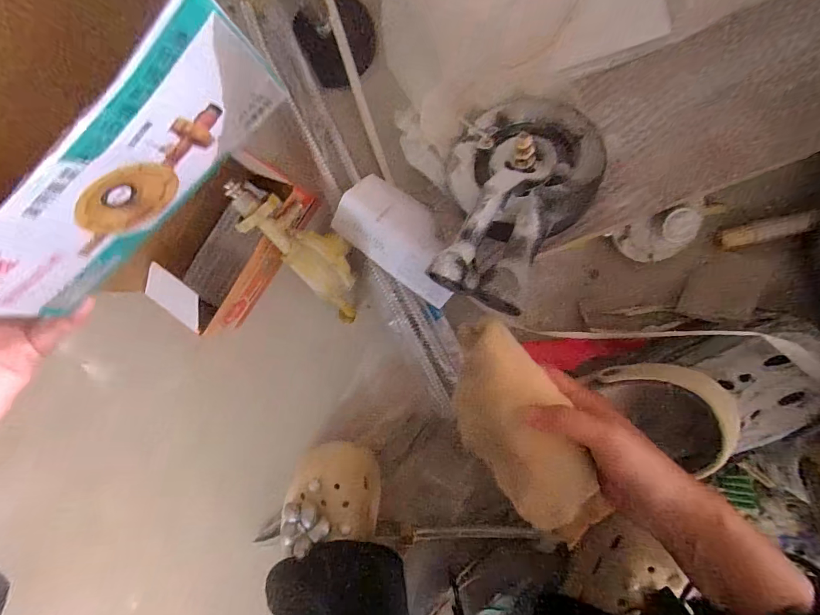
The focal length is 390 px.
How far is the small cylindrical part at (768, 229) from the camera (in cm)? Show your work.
Endpoints: (717, 241), (819, 218)
Physical size ≈ 10.0 cm
Apparent size = sqrt((819 - 717)^2 + (241 - 218)^2) = 105 px
Depth = focal length * physical size / apparent size = 390 * 10.0 / 105 = 37.1 cm
